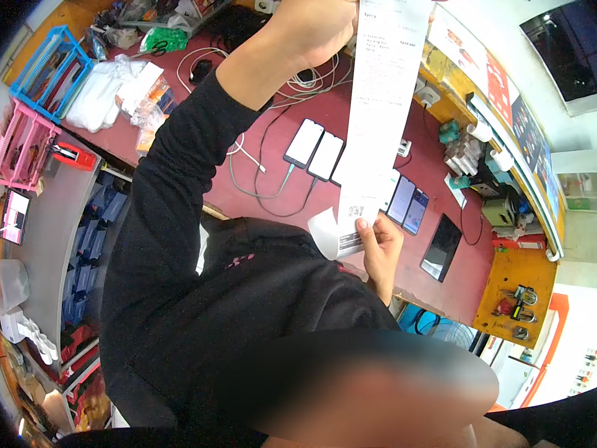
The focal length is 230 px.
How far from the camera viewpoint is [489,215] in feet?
2.797

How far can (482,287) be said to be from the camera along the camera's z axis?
2.878 ft

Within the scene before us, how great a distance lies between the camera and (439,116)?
31.81 inches

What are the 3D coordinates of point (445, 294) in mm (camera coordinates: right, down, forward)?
(647, 308, 827)

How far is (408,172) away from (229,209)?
2.119 ft

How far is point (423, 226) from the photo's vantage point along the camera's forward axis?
79.4cm

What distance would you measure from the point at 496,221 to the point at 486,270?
26.8cm

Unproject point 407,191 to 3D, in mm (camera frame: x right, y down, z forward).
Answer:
(399, -123, 772)

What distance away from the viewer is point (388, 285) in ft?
1.076

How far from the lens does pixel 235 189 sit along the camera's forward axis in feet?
2.148

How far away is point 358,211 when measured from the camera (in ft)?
0.996

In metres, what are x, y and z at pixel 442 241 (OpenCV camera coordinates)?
(0.608, 0.072, 0.830)

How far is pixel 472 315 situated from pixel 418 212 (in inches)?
27.04

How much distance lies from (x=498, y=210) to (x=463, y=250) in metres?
0.289

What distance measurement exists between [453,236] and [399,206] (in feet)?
1.135

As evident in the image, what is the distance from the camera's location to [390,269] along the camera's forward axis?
318 millimetres

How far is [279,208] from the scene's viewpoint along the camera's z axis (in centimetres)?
67.7
